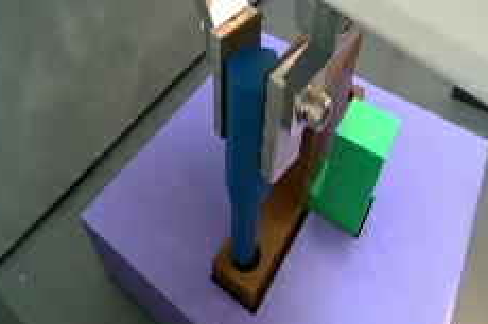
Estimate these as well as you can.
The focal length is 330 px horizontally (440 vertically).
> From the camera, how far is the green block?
around 194 mm
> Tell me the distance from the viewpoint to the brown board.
around 214 mm
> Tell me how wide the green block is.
around 28 mm
